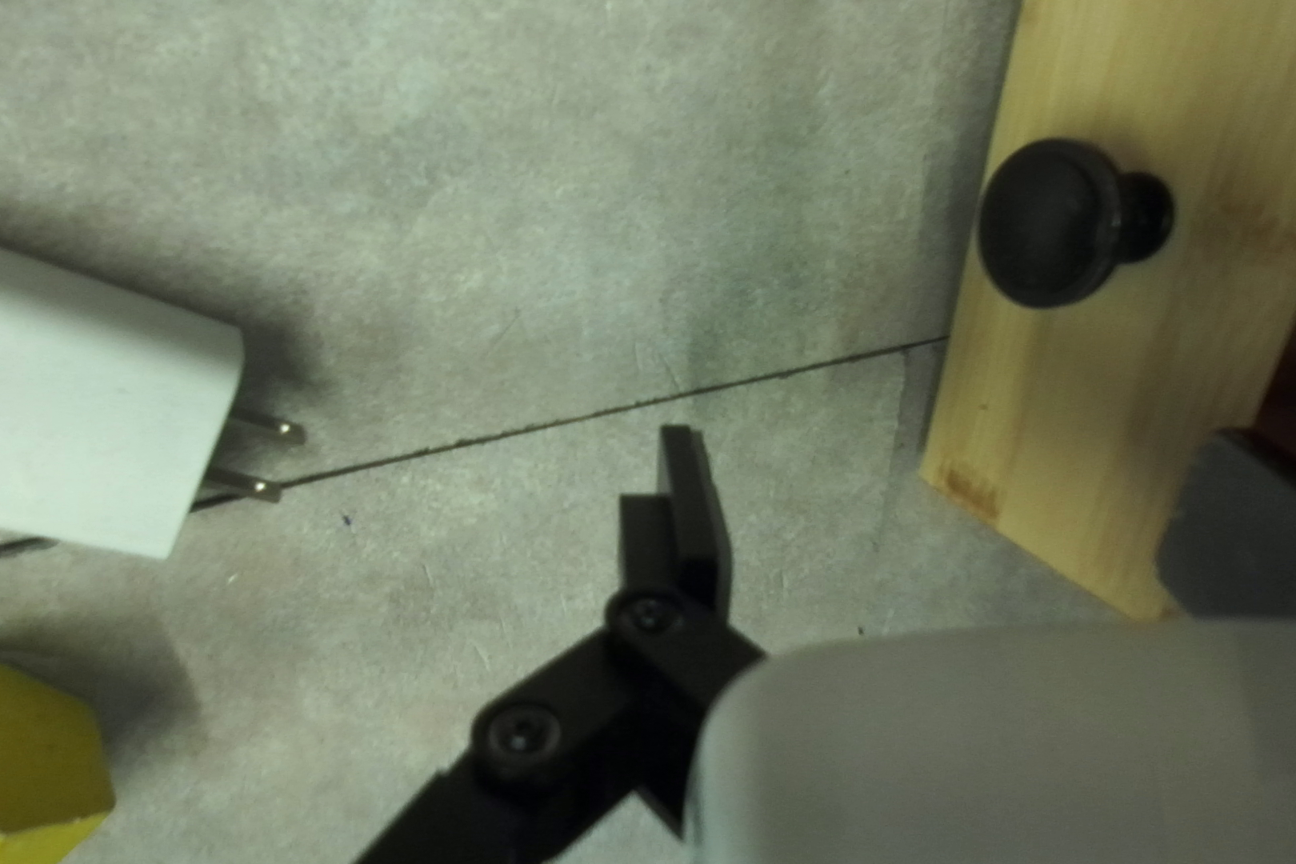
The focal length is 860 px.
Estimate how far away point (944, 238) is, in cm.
21.1
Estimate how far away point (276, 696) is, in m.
0.19
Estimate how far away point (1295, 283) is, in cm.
14.0
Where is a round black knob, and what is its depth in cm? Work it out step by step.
Location: (1072, 217)
Opposite edges: (1023, 147), (1107, 277)
Size in the image = √((1107 − 1023)² + (277 − 147)²) = 155 px
Real size ≈ 3.0 cm
Depth = focal length × real size / size in the image = 860 × 3.0 / 155 = 16.6 cm
